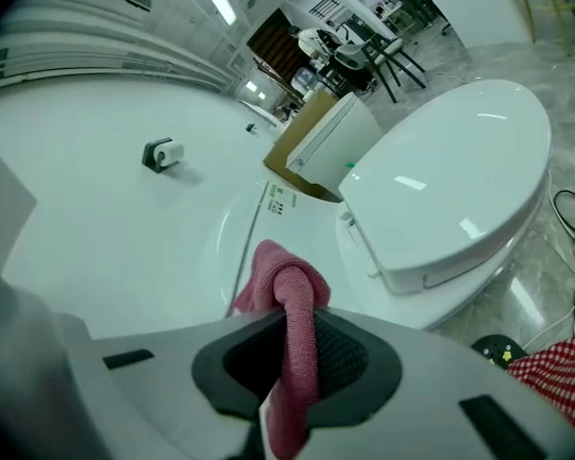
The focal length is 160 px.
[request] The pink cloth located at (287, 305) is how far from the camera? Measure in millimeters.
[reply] 98 mm
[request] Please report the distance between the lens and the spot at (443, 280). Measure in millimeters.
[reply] 145 mm
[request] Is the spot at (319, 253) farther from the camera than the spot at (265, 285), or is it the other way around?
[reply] The spot at (319, 253)
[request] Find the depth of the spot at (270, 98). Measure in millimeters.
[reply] 3898 mm
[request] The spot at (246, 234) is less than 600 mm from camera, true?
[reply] Yep
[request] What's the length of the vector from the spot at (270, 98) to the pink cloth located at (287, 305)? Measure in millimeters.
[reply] 5467 mm
